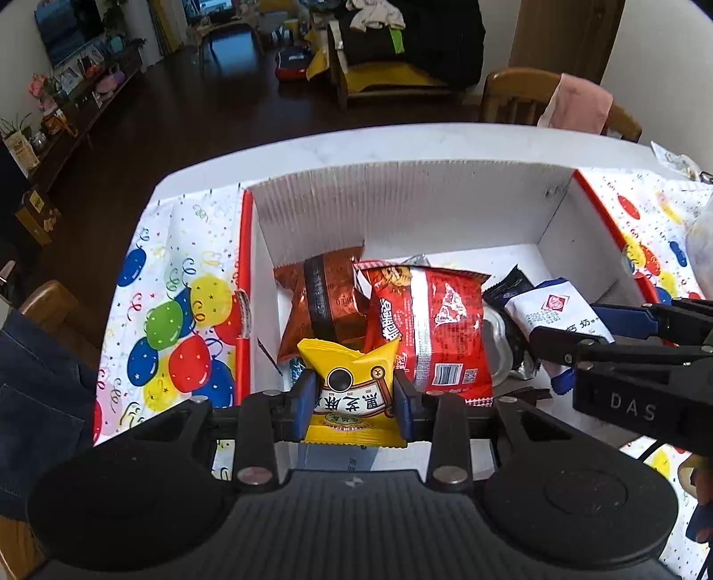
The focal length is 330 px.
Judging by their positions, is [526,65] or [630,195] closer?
[630,195]

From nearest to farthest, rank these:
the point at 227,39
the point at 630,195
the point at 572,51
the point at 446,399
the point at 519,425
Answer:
the point at 519,425, the point at 446,399, the point at 630,195, the point at 572,51, the point at 227,39

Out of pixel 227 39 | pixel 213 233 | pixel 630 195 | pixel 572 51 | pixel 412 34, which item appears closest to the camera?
pixel 213 233

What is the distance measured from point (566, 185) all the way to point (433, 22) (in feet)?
5.41

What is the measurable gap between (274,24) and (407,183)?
397.7 cm

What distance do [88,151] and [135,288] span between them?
2.70 metres

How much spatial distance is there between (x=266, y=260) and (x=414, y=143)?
0.28m

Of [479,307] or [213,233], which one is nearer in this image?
[479,307]

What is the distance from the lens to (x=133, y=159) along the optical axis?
66.73 inches

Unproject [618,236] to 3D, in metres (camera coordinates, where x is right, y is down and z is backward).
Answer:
(0.206, -0.047, -0.195)

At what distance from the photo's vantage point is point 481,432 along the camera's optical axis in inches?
3.60

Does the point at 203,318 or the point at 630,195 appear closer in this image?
the point at 203,318

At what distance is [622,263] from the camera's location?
193 millimetres

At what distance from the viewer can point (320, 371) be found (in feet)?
0.48

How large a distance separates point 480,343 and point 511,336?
2.41 inches

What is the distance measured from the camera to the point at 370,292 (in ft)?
0.70

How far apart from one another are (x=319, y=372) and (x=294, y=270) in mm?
140

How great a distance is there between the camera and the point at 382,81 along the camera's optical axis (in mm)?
1595

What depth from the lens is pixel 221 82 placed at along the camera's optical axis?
218.5 cm

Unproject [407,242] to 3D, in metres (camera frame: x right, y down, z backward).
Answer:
(0.049, -0.050, -0.296)

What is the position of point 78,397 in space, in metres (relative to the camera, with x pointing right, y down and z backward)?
(-0.383, 0.140, -0.332)

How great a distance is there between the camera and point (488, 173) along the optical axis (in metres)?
0.24

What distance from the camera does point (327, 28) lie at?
1345 millimetres
